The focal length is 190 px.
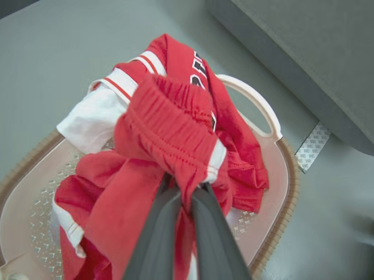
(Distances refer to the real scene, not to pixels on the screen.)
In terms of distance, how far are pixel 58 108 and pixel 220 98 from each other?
29.2 centimetres

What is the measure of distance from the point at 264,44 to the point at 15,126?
471 mm

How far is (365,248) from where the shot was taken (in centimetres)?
37.7

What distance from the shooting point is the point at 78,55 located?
0.371 meters

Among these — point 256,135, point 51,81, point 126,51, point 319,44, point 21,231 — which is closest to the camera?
point 21,231

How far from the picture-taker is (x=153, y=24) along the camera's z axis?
432 mm

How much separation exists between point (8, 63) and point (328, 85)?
0.575 m

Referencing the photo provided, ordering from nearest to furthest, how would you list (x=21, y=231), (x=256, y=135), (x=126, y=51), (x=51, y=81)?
(x=21, y=231)
(x=256, y=135)
(x=51, y=81)
(x=126, y=51)

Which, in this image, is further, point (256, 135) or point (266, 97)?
point (266, 97)

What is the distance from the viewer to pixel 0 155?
0.290m

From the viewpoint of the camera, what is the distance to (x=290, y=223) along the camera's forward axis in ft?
1.194

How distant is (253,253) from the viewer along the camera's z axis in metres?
0.194

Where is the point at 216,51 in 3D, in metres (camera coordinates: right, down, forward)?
(0.067, -0.204, 0.445)

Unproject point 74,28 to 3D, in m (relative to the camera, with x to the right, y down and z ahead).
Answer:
(-0.234, -0.234, 0.387)

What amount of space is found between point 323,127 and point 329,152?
0.058m

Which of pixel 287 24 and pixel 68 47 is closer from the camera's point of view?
pixel 287 24

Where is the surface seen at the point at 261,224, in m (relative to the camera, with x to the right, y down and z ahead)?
(0.087, 0.099, 0.217)

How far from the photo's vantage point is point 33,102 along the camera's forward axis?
32.6 cm

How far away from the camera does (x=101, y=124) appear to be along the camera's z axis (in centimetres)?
20.2

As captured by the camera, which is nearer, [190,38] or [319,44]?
[319,44]

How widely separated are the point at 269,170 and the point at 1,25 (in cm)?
56.4

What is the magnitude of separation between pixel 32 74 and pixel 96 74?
117 mm

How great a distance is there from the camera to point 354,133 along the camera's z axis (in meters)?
0.348
